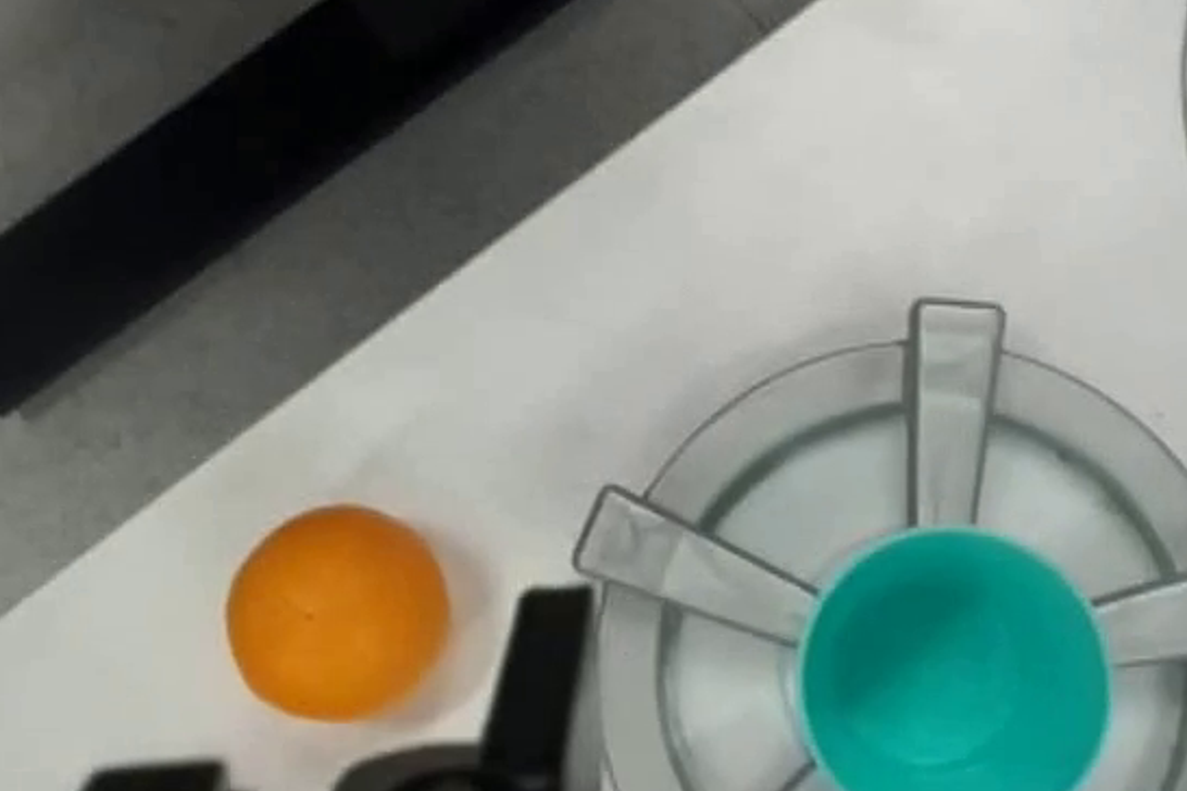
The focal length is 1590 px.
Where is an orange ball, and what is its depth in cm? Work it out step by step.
Position in the image: (342, 609)
Edge pixels: (227, 613), (448, 613)
Apparent size = 448 - 227 = 221 px
Physical size ≈ 4.1 cm
Distance = focal length * physical size / apparent size = 1590 * 4.1 / 221 = 29.5 cm
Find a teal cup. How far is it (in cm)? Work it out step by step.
Position in the image: (951, 674)
Edge pixels: (811, 618), (1095, 753)
Apparent size = sqrt((1095 - 811)^2 + (753 - 618)^2) = 314 px
Physical size ≈ 4.9 cm
Distance = focal length * physical size / apparent size = 1590 * 4.9 / 314 = 24.8 cm
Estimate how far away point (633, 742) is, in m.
0.317
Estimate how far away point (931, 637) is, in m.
0.254
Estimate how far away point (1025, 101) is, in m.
0.333
